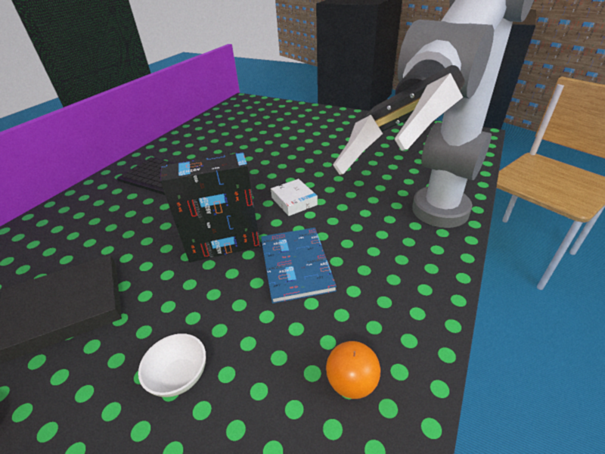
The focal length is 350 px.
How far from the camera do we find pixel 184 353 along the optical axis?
55.3cm

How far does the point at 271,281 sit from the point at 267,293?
25 millimetres

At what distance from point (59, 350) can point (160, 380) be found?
0.20m

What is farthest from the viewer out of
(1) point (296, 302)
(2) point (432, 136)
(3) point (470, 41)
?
(2) point (432, 136)

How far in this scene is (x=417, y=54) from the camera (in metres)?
0.47

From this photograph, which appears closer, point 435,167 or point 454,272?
point 454,272

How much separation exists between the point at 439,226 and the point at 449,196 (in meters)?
0.07

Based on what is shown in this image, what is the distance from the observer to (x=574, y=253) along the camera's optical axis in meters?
1.92

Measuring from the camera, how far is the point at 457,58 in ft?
1.53

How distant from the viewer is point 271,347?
0.56 meters

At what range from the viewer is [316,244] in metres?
0.73

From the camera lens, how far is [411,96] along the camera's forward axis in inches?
16.45

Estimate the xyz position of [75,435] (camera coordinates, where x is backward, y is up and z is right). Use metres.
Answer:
(-0.476, -0.283, -0.308)

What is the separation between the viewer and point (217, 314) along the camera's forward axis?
620 millimetres

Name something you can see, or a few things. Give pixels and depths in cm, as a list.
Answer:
- box (293, 197): 83.8 cm
- book (296, 265): 68.5 cm
- bowl (172, 365): 54.3 cm

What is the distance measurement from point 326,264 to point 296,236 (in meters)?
0.10

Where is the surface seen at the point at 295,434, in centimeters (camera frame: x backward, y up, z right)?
(-46.4, -27.5, -1.0)

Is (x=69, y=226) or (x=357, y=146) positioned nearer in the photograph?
(x=357, y=146)
